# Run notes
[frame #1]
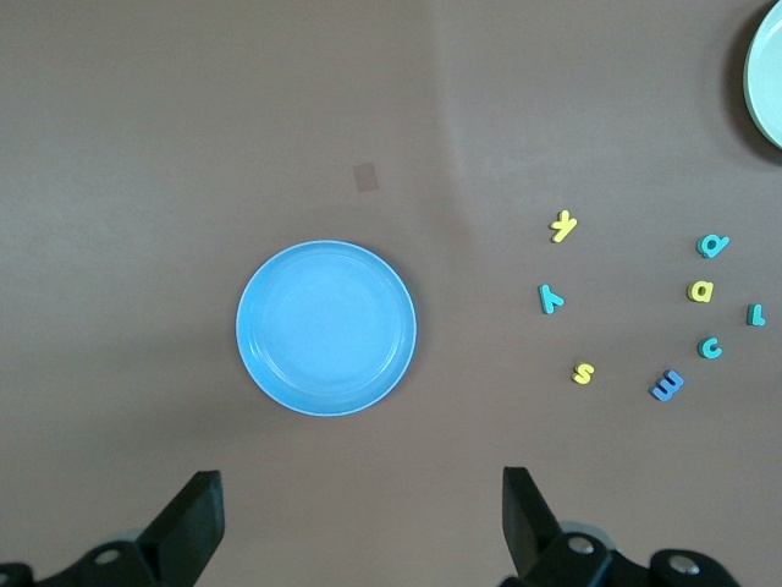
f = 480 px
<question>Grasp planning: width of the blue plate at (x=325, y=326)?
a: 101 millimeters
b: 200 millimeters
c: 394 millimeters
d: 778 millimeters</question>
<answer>b</answer>
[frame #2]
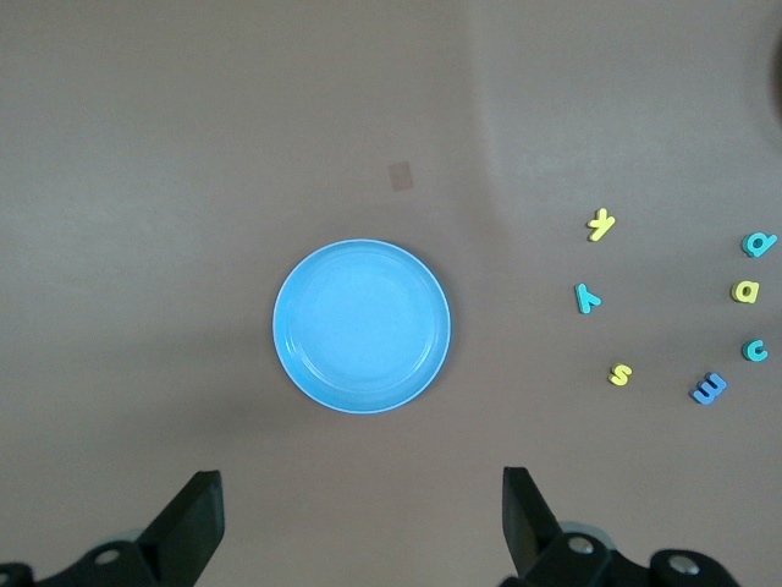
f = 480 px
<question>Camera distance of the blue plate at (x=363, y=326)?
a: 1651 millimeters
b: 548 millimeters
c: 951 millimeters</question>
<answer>b</answer>
